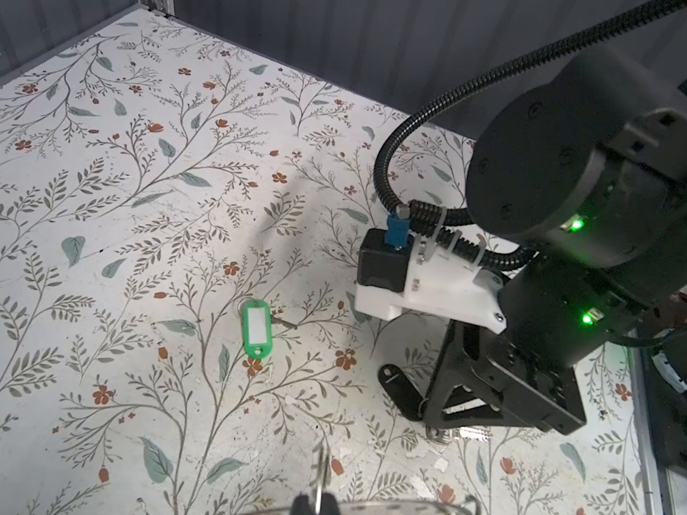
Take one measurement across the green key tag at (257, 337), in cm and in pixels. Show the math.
True size ≈ 4.9 cm
Opposite edges: (254, 299), (260, 361)
Size in pixels = √((260 - 254)² + (361 - 299)²) = 62 px
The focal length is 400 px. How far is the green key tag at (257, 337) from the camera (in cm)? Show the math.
Distance = focal length · true size / size in pixels = 400 · 4.9 / 62 = 31.6 cm
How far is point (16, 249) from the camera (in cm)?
33.3
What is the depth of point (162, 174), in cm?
41.1
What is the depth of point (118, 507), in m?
0.246
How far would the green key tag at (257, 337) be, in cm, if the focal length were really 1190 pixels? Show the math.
Distance = focal length · true size / size in pixels = 1190 · 4.9 / 62 = 94.0 cm
